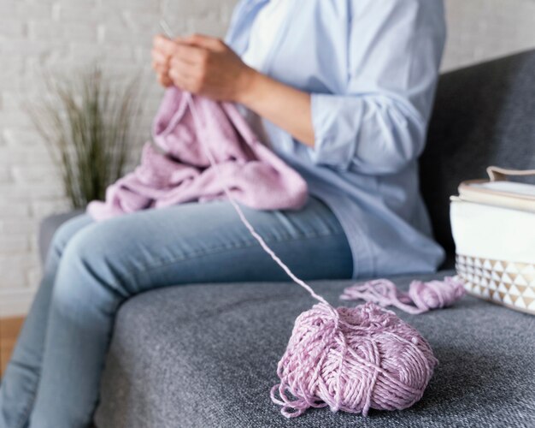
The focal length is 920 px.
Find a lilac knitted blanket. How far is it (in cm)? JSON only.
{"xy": [193, 164], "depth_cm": 155.3}
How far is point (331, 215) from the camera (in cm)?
147.5
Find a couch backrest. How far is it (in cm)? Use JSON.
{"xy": [478, 130], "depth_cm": 163.8}
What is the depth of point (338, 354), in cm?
94.7
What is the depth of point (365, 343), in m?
0.955
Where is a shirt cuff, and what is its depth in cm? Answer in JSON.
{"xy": [332, 131], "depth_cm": 141.1}
